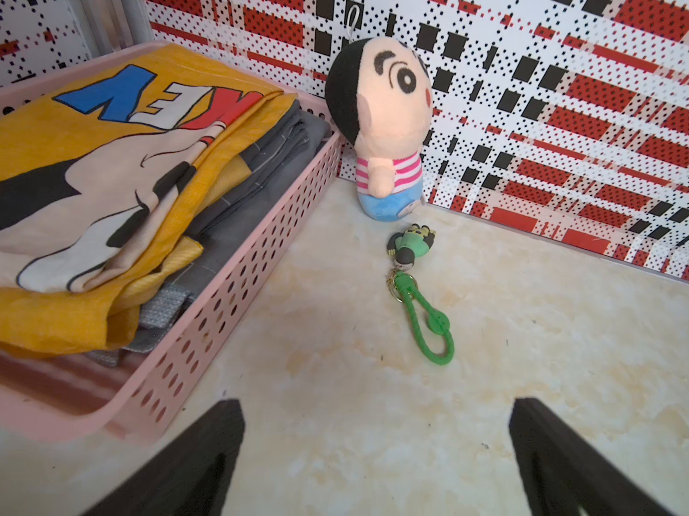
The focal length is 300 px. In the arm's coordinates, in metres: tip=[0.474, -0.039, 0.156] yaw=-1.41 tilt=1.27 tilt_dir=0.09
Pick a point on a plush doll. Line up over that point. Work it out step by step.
Plush doll: at (378, 85)
Spot straight below the gripper: (326, 494)
Offset right in the image ≈ 0.001 m
Offset up in the image ≈ 0.240 m
Image right, in the arm's axes = (cos(yaw), sin(yaw)) = (cos(-1.41), sin(-1.41)) = (0.160, -0.987)
Image up, in the arm's axes = (-sin(yaw), cos(yaw)) = (0.987, 0.160)
Move = offset right × image right + offset up × image up = 0.001 × (0.160, -0.987) + 0.240 × (0.987, 0.160) = (0.237, 0.037) m
Goal = tip + move = (0.474, -0.039) + (0.237, 0.037) = (0.711, -0.002) m
Distance to move = √(0.237² + 0.037²) = 0.240 m
Lined up to begin with (within 0.02 m)? 0.240 ≥ 0.02, so no
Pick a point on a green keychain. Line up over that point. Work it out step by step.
Green keychain: at (408, 244)
Spot straight below the gripper: (326, 494)
Offset right in the image ≈ 0.064 m
Offset up in the image ≈ 0.199 m
Image right, in the arm's axes = (cos(yaw), sin(yaw)) = (cos(-1.41), sin(-1.41)) = (0.160, -0.987)
Image up, in the arm's axes = (-sin(yaw), cos(yaw)) = (0.987, 0.160)
Move = offset right × image right + offset up × image up = 0.064 × (0.160, -0.987) + 0.199 × (0.987, 0.160) = (0.207, -0.031) m
Goal = tip + move = (0.474, -0.039) + (0.207, -0.031) = (0.681, -0.070) m
Distance to move = √(0.207² + (-0.031)²) = 0.209 m
Lined up to begin with (within 0.02 m)? 0.209 ≥ 0.02, so no
